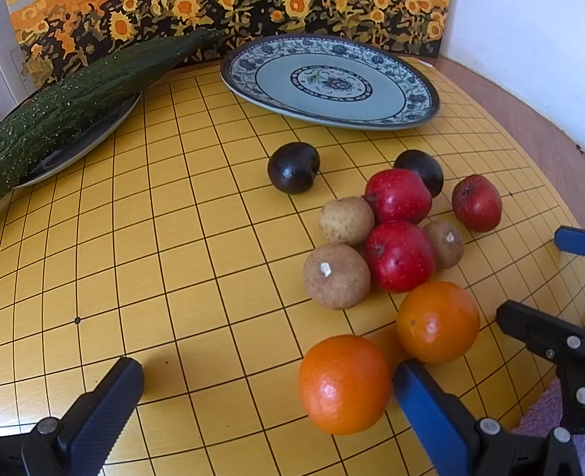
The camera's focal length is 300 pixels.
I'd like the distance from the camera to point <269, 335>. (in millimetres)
116 mm
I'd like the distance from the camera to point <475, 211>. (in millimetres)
137 mm
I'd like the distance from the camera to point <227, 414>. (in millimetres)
97 mm
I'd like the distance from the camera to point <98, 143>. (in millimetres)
164 mm
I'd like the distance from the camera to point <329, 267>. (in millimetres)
109 mm
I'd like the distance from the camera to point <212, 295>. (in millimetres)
124 mm
